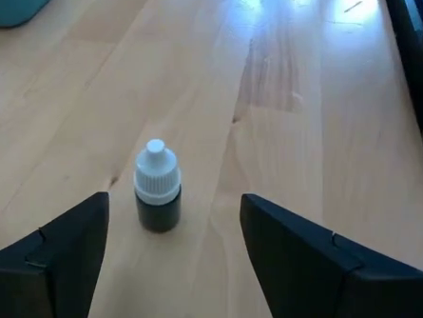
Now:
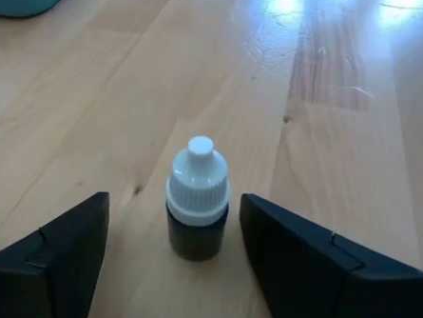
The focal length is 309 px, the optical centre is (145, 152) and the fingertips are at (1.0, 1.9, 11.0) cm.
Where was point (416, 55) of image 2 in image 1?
[340, 65]
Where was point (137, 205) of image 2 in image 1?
[114, 192]
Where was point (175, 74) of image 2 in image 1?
[145, 81]
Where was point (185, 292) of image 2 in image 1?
[153, 258]
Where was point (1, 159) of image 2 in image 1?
out of view
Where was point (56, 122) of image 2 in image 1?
[44, 125]
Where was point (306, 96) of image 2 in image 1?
[251, 100]
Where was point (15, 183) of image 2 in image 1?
[12, 178]
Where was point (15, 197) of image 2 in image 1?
[13, 190]
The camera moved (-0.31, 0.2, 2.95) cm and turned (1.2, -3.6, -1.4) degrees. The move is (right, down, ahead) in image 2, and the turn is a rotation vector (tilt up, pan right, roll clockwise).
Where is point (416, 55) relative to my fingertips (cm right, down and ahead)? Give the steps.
In image 1: (340, 65)
Lens distortion: small
With the camera's turn undone = (340, 65) rotated by (-1.2, 3.6, 1.4) degrees = (369, 74)
Shift in x = 369 - 416 = -47 px
Pixels from centre = 369 - 145 = 224 px
Depth = (focal length * move right - pixels from centre * move ahead) / shift = (309 * (-0.31) - 224 * 2.95) / (-47) = (-95.79 - 660.8) / (-47) = -756.59 / (-47) = 16.1 cm
Right of the camera: about 14.3 cm
Down from the camera: about -5.1 cm
From the fingertips = (right, down, depth) - fingertips = (14.3, -5.1, 16.1) - (1.0, 1.9, 11.0) = (13.3, -7.0, 5.1) cm
Would the fingertips close on that exact spot? no
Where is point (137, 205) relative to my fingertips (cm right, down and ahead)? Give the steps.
In image 1: (114, 192)
Lens distortion: small
With the camera's turn undone = (114, 192) rotated by (-1.2, 3.6, 1.4) degrees = (132, 198)
Shift in y = 198 - 205 = -7 px, too small to triangulate
Depth: about 12.0 cm
Right of the camera = (x - centre x) * depth / focal length = (137 - 145) * 12.0 / 309 = -0.3 cm
Down from the camera = (y - centre y) * depth / focal length = (205 - 152) * 12.0 / 309 = 2.1 cm
From the fingertips = (right, down, depth) - fingertips = (-0.3, 2.1, 12.0) - (1.0, 1.9, 11.0) = (-1.3, 0.2, 1.0) cm
Would the fingertips close on that exact spot? maybe
